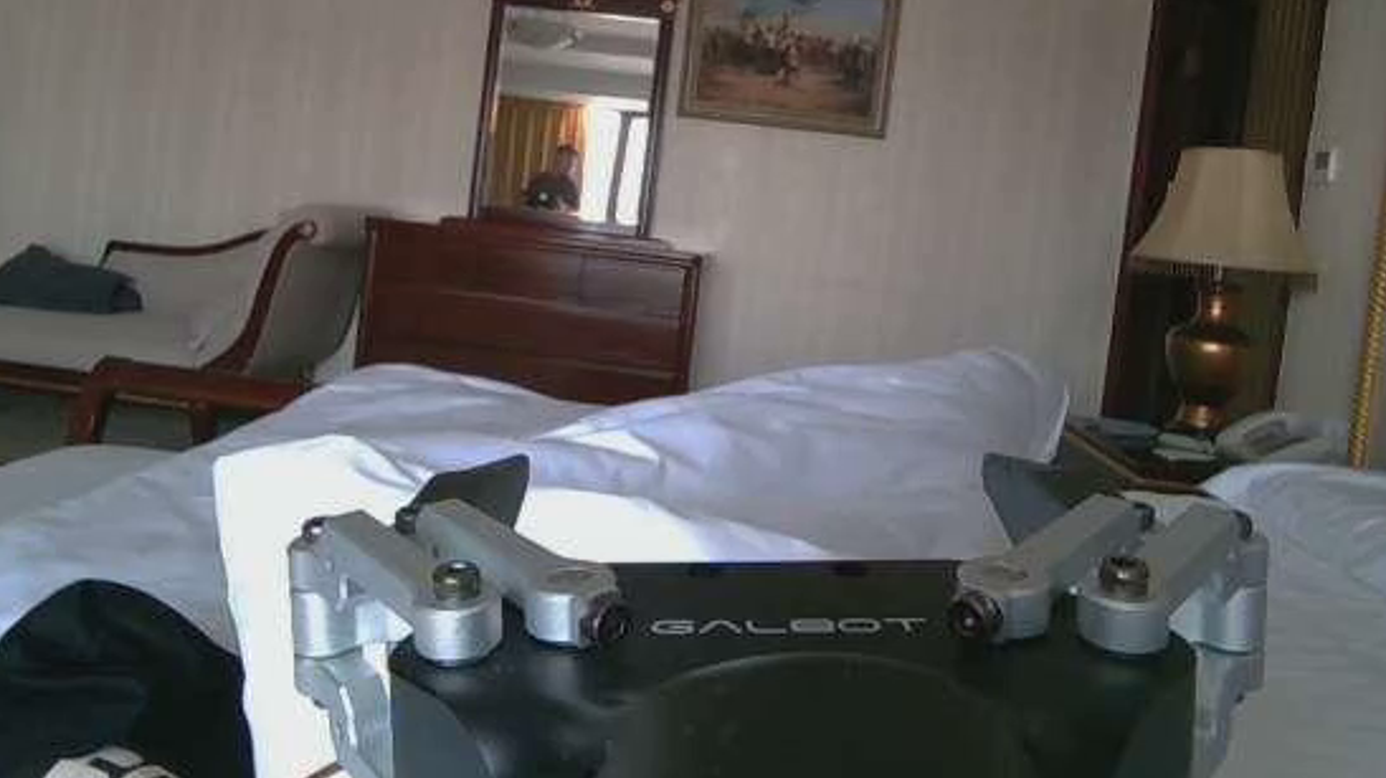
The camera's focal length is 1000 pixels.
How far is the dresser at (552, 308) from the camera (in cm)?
331.6
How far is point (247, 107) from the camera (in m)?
3.773
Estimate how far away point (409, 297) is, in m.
3.304
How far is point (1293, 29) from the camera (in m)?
2.591
